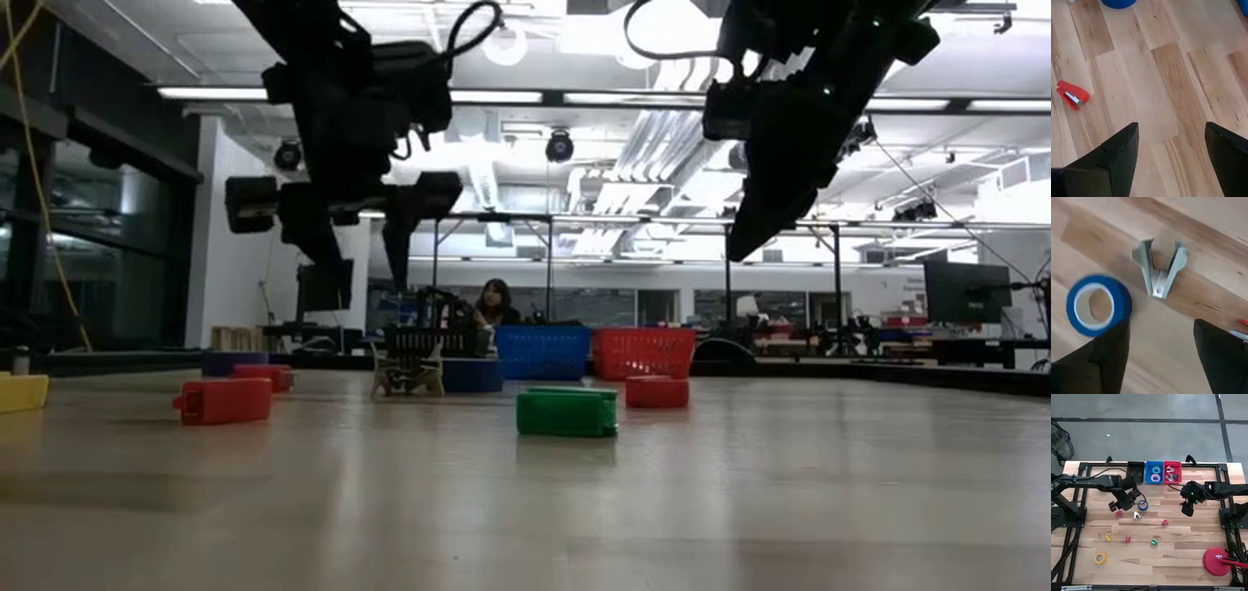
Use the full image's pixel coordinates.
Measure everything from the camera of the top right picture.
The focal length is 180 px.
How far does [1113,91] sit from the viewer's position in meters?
0.235

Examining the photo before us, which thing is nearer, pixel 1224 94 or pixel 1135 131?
pixel 1135 131

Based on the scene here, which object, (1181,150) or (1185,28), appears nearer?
(1181,150)

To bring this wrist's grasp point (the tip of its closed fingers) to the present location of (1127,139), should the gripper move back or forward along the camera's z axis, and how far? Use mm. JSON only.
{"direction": "back", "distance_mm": 28}

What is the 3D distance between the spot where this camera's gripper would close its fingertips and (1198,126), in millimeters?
121

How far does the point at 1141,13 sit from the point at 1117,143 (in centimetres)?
22.7

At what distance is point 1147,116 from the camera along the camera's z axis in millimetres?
225

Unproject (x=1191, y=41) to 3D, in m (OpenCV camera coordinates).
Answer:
(0.058, -0.079, 0.241)

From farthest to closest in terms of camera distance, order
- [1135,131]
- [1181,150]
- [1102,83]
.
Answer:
[1102,83], [1181,150], [1135,131]

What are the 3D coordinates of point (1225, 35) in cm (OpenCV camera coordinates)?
(10.6, -8.7, 24.0)

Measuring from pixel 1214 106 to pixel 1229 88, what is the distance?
0.031 m

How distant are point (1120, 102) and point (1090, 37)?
0.104 metres

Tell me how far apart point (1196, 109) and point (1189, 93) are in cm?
2.3

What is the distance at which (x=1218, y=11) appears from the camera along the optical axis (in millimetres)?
247

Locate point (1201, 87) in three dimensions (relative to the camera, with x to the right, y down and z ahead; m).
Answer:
(0.068, -0.015, 0.228)

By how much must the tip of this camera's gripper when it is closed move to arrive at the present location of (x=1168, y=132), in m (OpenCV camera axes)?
(0.008, 0.023, 0.111)

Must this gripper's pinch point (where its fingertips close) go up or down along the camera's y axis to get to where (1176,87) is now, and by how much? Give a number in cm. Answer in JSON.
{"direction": "up", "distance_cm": 3.3}

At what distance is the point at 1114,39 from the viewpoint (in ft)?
0.818

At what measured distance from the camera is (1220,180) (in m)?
0.085

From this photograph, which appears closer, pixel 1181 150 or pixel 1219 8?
pixel 1181 150

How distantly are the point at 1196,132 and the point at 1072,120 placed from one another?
15.9cm

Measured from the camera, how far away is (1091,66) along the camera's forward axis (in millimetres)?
244

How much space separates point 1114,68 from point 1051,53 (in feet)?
0.304

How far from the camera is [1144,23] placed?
25.1cm

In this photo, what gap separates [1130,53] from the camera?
0.800 feet

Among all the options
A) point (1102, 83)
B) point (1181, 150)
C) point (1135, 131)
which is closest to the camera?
point (1135, 131)

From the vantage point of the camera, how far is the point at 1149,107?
0.228m
